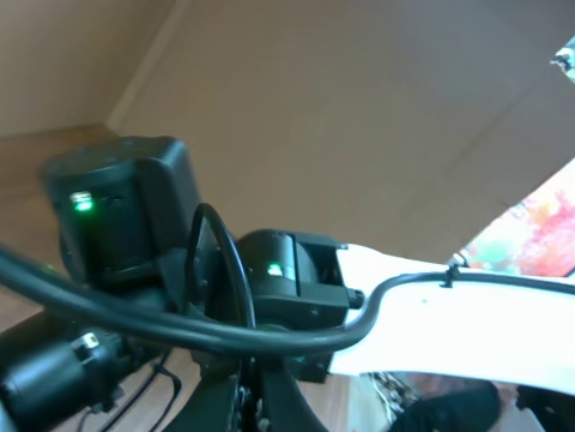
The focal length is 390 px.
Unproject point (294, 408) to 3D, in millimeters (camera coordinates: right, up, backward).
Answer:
(1, -30, -60)

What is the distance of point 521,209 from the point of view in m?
2.220

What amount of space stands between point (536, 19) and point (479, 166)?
25.4 cm

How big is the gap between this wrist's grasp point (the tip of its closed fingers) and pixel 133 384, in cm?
45.8

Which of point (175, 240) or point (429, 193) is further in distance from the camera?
point (429, 193)

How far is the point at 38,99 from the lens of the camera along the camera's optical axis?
25.24 inches

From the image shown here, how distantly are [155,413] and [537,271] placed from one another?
7.877ft

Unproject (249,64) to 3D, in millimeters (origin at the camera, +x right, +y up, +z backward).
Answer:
(-79, 312, -796)

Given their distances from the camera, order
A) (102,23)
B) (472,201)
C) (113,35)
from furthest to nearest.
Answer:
(472,201) > (113,35) > (102,23)

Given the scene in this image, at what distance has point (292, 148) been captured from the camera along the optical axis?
0.828m

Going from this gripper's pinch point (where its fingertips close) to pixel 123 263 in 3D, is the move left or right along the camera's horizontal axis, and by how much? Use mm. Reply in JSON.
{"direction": "left", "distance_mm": 71}

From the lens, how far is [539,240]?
2251 millimetres

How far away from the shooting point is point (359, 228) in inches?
33.46

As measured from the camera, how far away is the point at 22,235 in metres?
0.515

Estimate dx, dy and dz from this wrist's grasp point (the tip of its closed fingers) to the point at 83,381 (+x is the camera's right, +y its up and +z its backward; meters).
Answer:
(-0.088, -0.045, -0.082)

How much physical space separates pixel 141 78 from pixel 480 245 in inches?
82.54

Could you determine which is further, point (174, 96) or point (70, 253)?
point (174, 96)

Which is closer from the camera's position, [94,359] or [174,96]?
[94,359]

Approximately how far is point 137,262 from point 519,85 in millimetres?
757

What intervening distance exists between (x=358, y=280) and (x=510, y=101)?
0.674 meters

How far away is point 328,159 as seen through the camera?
0.819 metres

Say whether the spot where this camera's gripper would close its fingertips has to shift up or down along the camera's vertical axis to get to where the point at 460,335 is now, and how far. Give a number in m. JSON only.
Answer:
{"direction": "down", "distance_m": 0.026}

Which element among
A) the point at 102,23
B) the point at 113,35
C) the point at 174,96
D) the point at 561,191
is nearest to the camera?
the point at 102,23

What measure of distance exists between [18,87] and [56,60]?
0.077 metres

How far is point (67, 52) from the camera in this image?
622 mm

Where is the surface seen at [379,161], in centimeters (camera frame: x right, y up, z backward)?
(18.1, 10.9, -79.9)

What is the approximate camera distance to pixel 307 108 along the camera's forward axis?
2.620 feet
